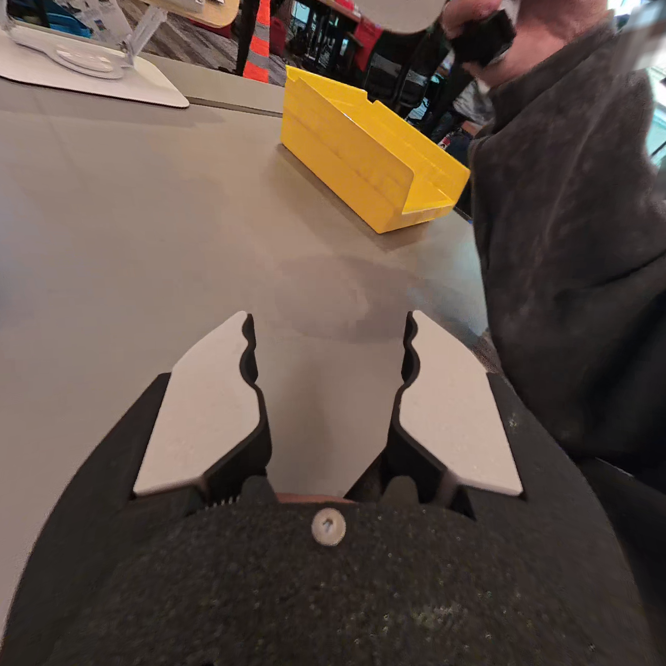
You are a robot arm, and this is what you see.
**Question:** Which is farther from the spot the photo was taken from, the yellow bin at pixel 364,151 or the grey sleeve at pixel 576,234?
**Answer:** the yellow bin

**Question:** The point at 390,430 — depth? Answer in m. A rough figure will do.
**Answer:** ~0.08 m

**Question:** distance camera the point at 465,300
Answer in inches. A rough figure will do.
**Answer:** ~17 in

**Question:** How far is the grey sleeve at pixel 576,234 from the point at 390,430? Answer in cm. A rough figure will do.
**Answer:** ~28 cm

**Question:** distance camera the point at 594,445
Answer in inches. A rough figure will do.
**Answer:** ~11 in

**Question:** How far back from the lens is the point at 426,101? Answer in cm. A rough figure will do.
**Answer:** ~421 cm

